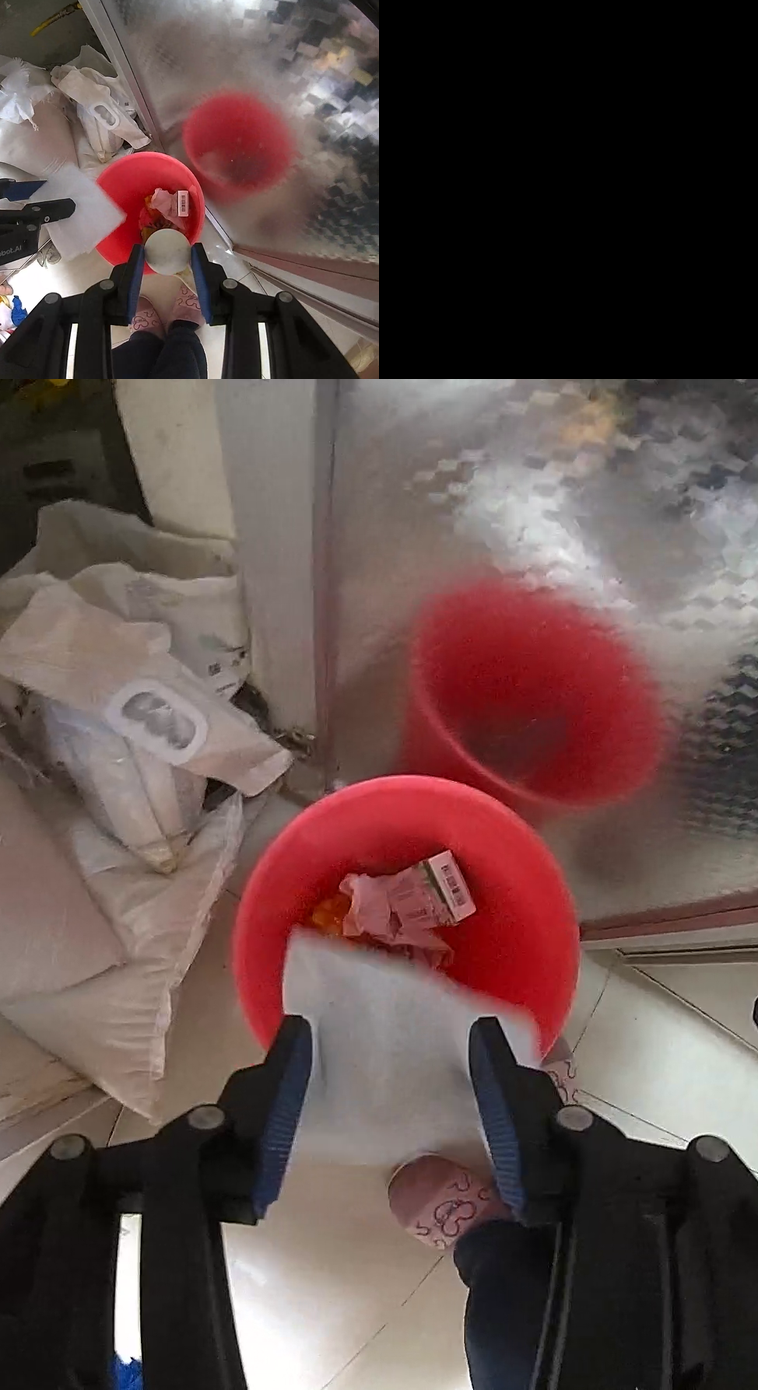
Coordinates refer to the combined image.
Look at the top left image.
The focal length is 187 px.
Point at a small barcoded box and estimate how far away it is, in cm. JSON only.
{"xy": [183, 203], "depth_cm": 40.4}
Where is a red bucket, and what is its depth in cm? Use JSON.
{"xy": [120, 191], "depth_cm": 41.2}
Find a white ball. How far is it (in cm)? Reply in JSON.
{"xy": [166, 258], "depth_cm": 11.9}
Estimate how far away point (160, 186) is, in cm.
47.6
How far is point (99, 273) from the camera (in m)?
0.56
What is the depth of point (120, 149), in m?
0.48
